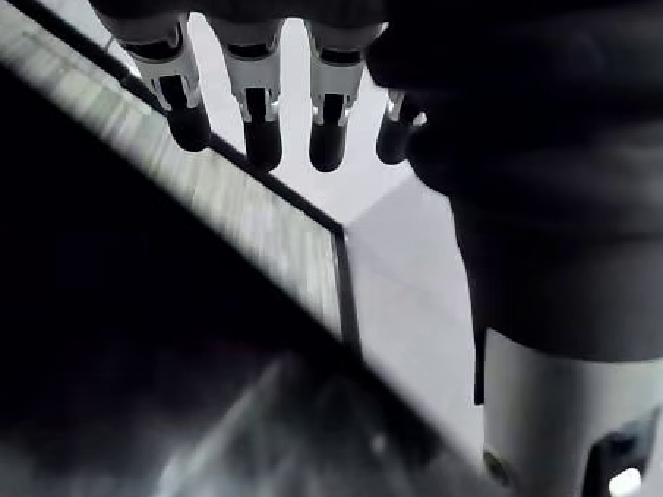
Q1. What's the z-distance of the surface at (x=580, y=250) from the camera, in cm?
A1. Maybe 6.5 centimeters.

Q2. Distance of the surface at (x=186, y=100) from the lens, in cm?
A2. 15.1 centimeters from the camera.

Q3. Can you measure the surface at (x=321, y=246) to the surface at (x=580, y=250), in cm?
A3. 109.6 centimeters or so.

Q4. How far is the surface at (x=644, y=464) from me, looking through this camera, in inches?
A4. The surface at (x=644, y=464) sits about 3.8 inches away.

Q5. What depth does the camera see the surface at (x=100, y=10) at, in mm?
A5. Depth: 91 millimeters.

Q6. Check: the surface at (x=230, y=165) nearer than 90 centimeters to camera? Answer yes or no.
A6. no

